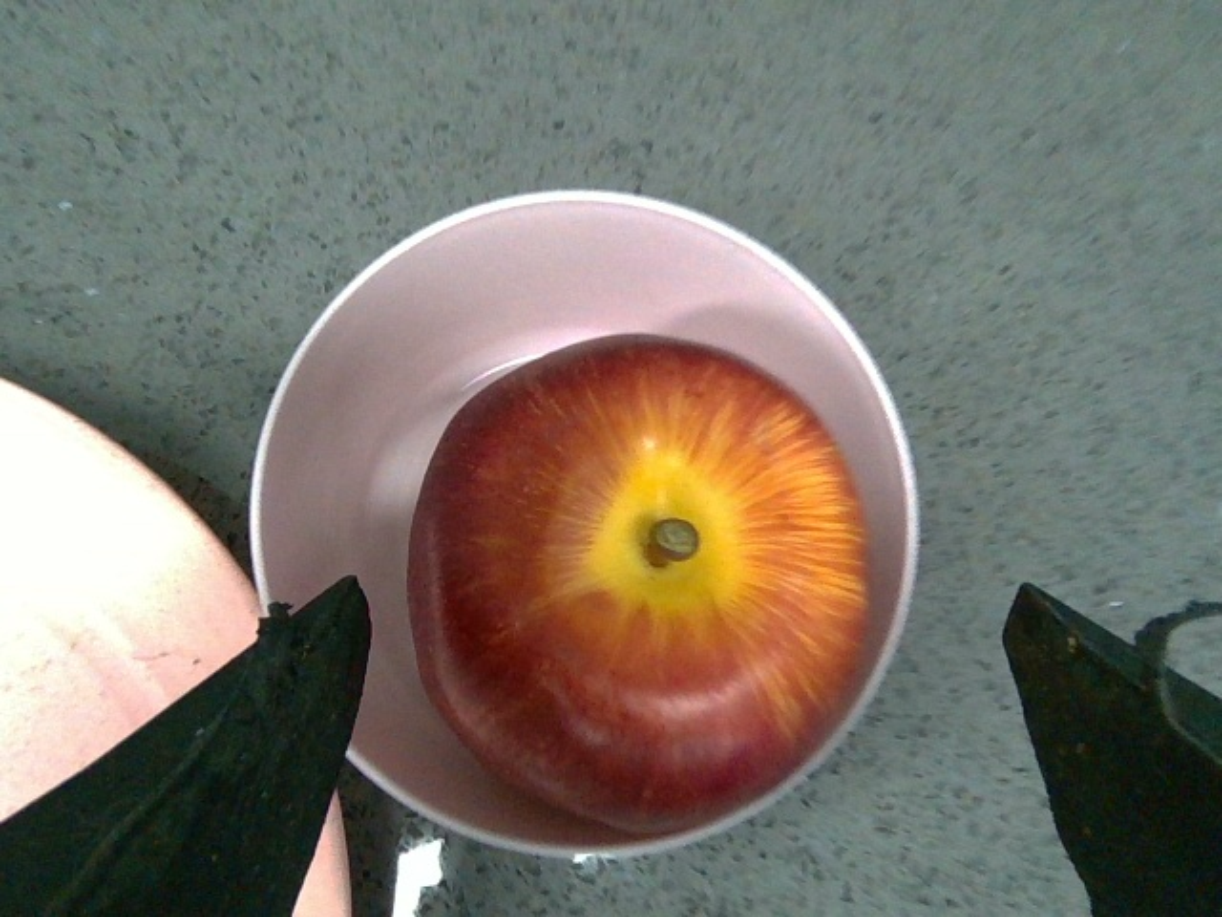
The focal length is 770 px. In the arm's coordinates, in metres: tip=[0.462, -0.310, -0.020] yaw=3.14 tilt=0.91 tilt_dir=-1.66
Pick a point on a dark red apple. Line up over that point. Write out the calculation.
Dark red apple: at (640, 574)
Where the gripper would land: (685, 609)
Offset right in the image ≈ -0.007 m
Offset up in the image ≈ 0.005 m
Image right, in the arm's axes = (cos(yaw), sin(yaw)) = (cos(3.14), sin(3.14)) = (-1.000, 0.002)
Image up, in the arm's axes = (-sin(yaw), cos(yaw)) = (-0.002, -1.000)
Move = offset right × image right + offset up × image up = -0.007 × (-1.000, 0.002) + 0.005 × (-0.002, -1.000) = (0.007, -0.005) m
New position = tip + move = (0.462, -0.310) + (0.007, -0.005) = (0.469, -0.315) m
Distance to move = √(0.007² + (-0.005)²) = 0.009 m
Already lined up (within 0.02 m)? 0.009 < 0.02, so yes
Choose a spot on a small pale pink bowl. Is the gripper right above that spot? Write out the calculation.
Small pale pink bowl: at (380, 381)
Where the gripper would land: (685, 609)
Offset right in the image ≈ -0.051 m
Offset up in the image ≈ 0.049 m
Image right, in the arm's axes = (cos(yaw), sin(yaw)) = (cos(3.14), sin(3.14)) = (-1.000, 0.002)
Image up, in the arm's axes = (-sin(yaw), cos(yaw)) = (-0.002, -1.000)
Move = offset right × image right + offset up × image up = -0.051 × (-1.000, 0.002) + 0.049 × (-0.002, -1.000) = (0.051, -0.049) m
New position = tip + move = (0.462, -0.310) + (0.051, -0.049) = (0.513, -0.359) m
Distance to move = √(0.051² + (-0.049)²) = 0.071 m
Lined up (within 0.02 m)? 0.071 ≥ 0.02, so no
